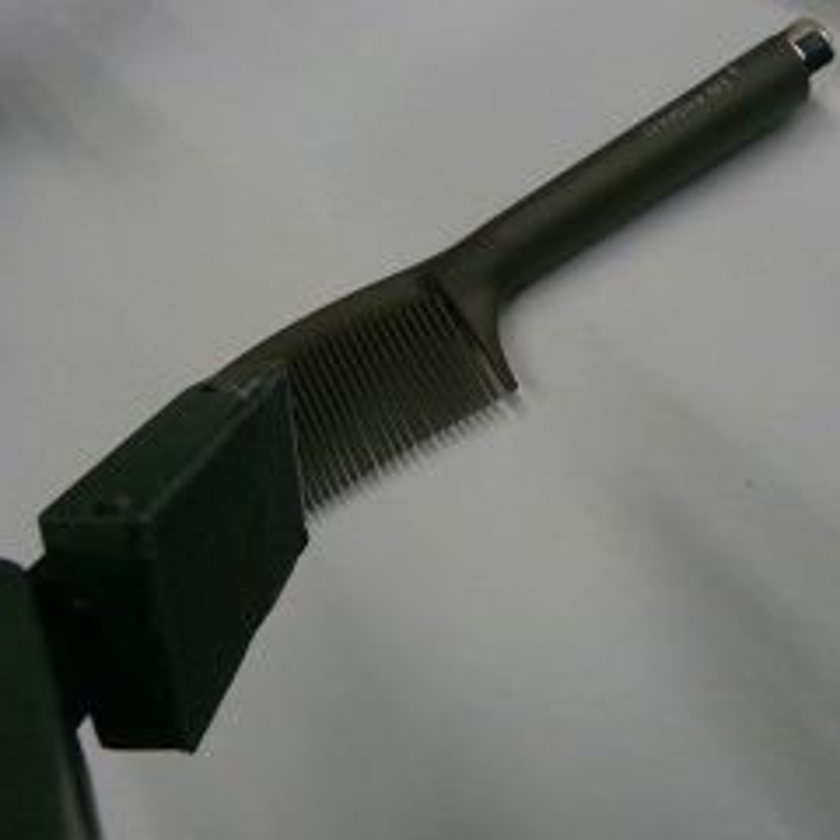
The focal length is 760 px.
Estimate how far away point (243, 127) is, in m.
0.258
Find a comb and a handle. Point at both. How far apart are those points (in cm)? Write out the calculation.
Comb: pixel (393, 358), depth ≈ 19.1 cm
Handle: pixel (740, 103), depth ≈ 18.9 cm
Gap across the image ≈ 10.7 cm
Depth gap = 19.1 - 18.9 = 0.2 cm
Distance = √(gap across the image² + depth gap²) = √(10.7² + 0.2²) = 10.7 cm
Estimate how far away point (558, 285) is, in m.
0.199
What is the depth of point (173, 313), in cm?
22.7
